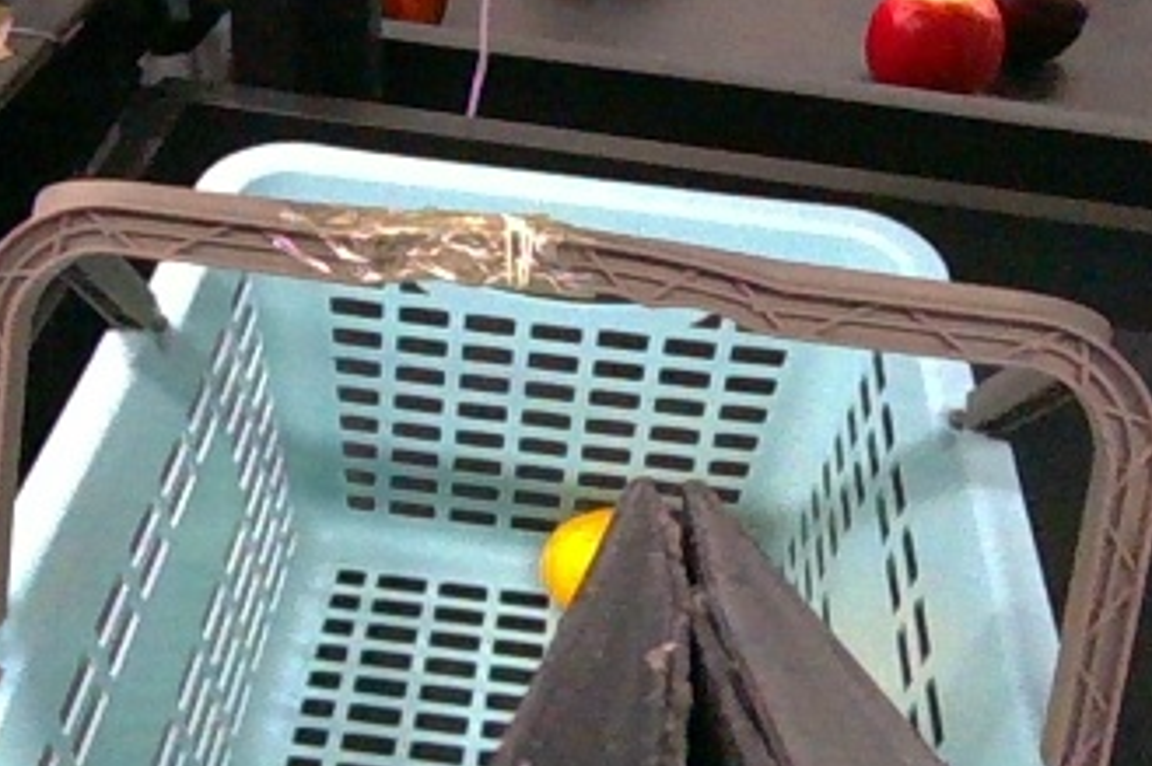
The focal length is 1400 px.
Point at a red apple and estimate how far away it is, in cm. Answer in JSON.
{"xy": [940, 26], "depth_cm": 100.1}
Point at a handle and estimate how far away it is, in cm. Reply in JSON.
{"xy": [89, 222], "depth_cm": 33.3}
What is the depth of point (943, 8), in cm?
100.2
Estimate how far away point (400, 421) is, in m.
0.620
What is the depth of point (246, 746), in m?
0.562
